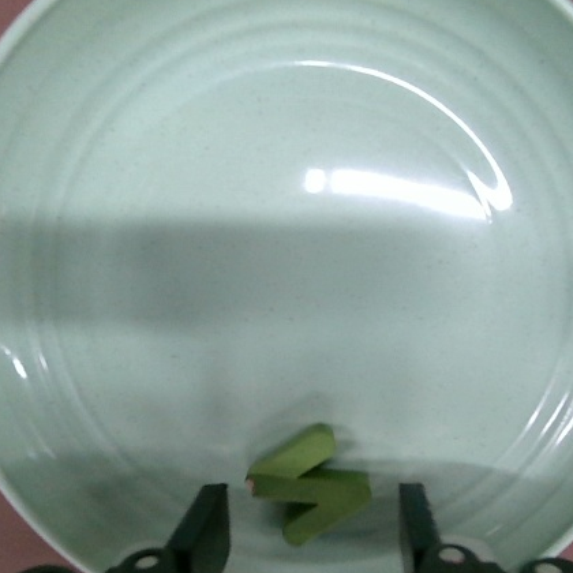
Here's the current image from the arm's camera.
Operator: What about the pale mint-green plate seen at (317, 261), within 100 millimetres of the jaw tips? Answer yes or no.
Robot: yes
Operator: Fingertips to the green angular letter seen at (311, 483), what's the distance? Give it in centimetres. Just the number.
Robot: 1.0
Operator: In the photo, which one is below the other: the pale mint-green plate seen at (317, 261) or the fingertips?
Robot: the fingertips
